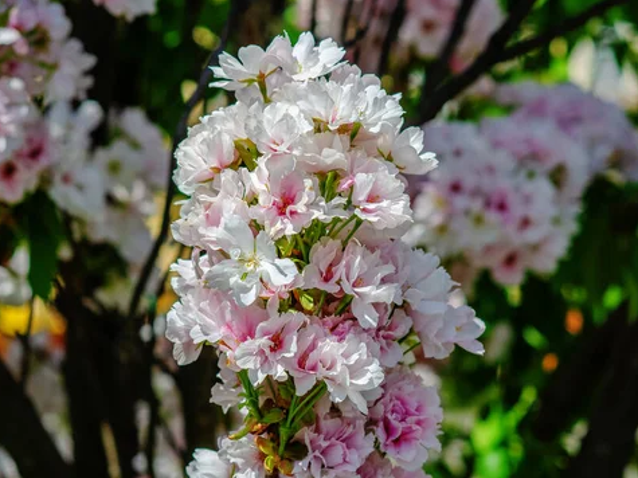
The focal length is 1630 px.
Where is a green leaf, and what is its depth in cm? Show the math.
Pixel: (42, 245)
Edge pixels: (42, 297), (43, 196)
Size in pixels = √((43 − 42)² + (297 − 196)²) = 101 px
Physical size ≈ 7.1 cm
Depth = focal length × physical size / size in pixels = 1630 × 7.1 / 101 = 114.6 cm
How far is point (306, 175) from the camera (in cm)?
83.2
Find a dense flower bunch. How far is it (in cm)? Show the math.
Pixel: (519, 183)
Edge pixels: (422, 245), (621, 113)
Size in pixels = √((621 − 422)² + (245 − 113)²) = 239 px
Physical size ≈ 19.1 cm
Depth = focal length × physical size / size in pixels = 1630 × 19.1 / 239 = 130.3 cm
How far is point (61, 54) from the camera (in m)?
1.136
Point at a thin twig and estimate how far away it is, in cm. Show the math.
Pixel: (26, 347)
Edge pixels: (23, 388), (32, 298)
Size in pixels = √((32 − 23)² + (388 − 298)²) = 90 px
Physical size ≈ 7.0 cm
Depth = focal length × physical size / size in pixels = 1630 × 7.0 / 90 = 126.8 cm
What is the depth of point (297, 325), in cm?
81.7
